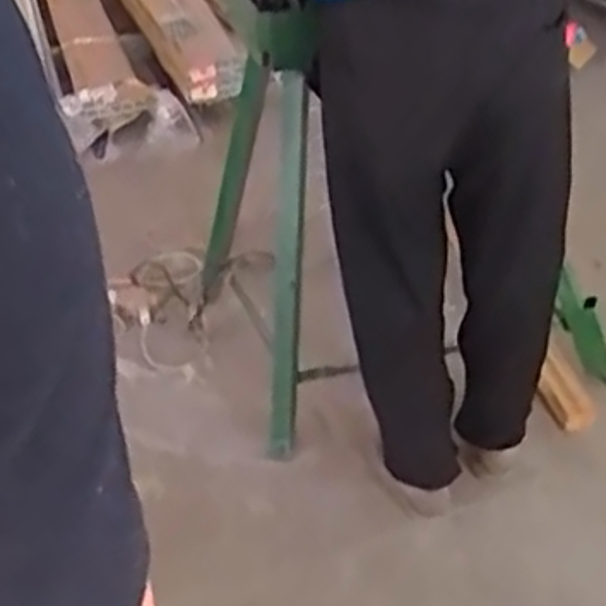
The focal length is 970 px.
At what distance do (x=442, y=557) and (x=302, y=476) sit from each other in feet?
1.145

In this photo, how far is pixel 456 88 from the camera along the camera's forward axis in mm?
1321

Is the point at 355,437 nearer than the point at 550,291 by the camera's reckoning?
No

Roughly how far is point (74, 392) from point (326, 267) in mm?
1613

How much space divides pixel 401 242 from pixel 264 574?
70.9cm

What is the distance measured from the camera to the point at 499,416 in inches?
67.90

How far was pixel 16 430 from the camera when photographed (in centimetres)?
24.7

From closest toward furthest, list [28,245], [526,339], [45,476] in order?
[28,245] → [45,476] → [526,339]

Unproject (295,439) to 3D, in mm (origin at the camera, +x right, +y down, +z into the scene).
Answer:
(-15, 278, 2002)

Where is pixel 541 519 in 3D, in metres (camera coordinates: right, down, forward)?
(0.445, 0.403, 1.802)

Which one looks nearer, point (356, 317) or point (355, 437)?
point (356, 317)

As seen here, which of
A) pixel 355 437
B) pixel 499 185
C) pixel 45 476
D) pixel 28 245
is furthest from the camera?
pixel 355 437

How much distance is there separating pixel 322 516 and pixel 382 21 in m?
1.014

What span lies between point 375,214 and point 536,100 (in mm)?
300

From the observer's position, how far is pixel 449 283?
162.6 centimetres

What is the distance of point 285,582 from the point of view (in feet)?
5.902

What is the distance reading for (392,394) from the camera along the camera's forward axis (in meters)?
1.601

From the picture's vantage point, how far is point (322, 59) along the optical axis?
1.348m

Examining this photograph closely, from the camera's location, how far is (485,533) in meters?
1.784

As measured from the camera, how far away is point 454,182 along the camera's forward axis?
4.697ft

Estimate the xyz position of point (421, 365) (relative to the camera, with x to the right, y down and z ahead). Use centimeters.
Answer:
(19.2, 10.0, 156.2)

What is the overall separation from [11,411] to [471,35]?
3.639 ft

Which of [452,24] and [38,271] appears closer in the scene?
[38,271]
